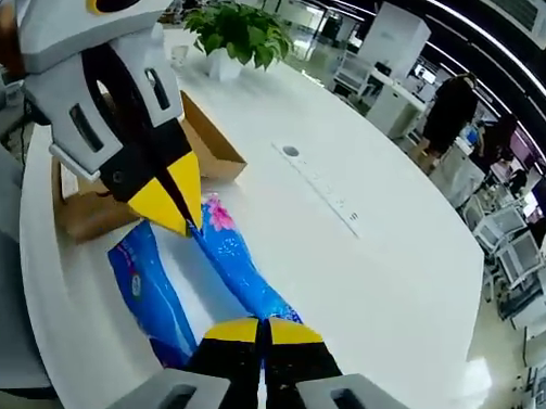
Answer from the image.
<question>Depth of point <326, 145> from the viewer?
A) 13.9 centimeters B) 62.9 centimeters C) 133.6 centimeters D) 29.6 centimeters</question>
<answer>B</answer>
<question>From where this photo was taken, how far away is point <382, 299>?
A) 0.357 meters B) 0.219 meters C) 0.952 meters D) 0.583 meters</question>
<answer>A</answer>
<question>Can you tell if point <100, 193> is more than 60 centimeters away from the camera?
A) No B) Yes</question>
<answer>A</answer>
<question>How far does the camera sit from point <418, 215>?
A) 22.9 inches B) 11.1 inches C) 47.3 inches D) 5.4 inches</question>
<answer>A</answer>
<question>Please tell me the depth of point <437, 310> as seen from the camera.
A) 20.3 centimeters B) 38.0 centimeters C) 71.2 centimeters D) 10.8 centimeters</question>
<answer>B</answer>
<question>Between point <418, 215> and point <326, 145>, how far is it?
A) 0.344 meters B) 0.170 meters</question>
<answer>A</answer>
